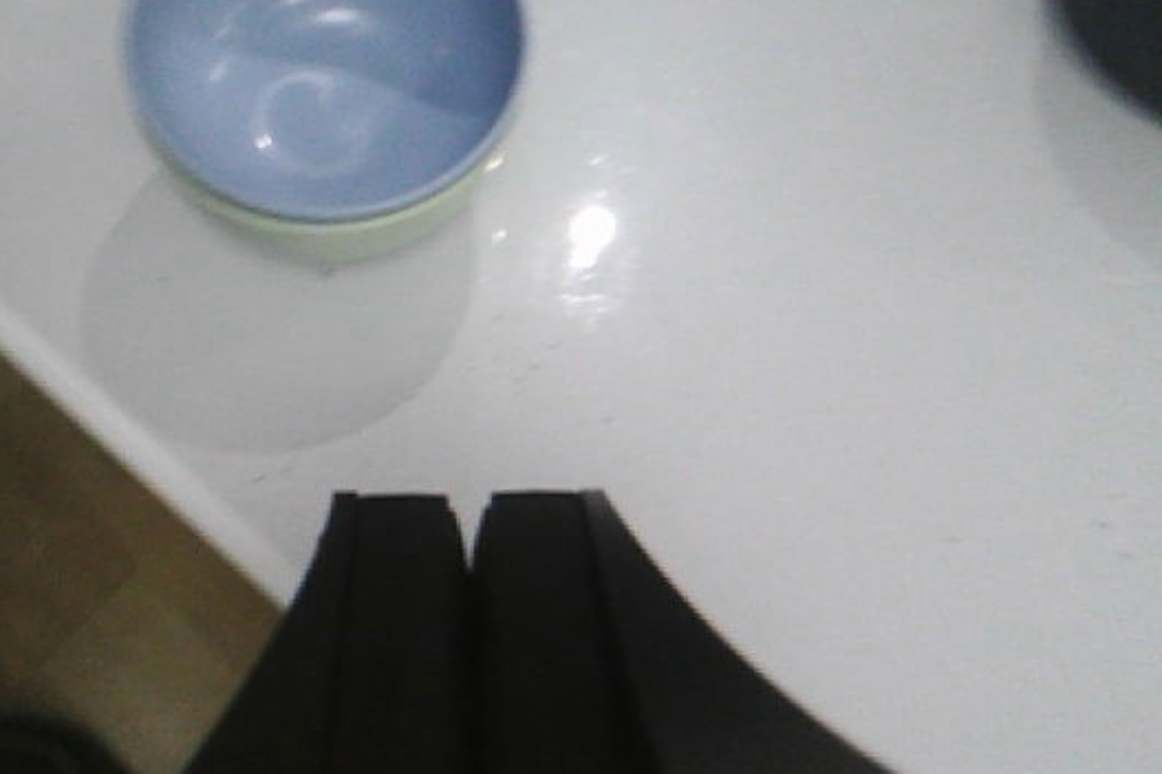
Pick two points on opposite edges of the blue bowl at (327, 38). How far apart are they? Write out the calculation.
True size ≈ 13.3 cm
Opposite edges: (126, 46), (523, 46)
Size in pixels = 523 - 126 = 397 px
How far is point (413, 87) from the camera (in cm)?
41.7
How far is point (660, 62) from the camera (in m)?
0.46
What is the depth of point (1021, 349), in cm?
39.8
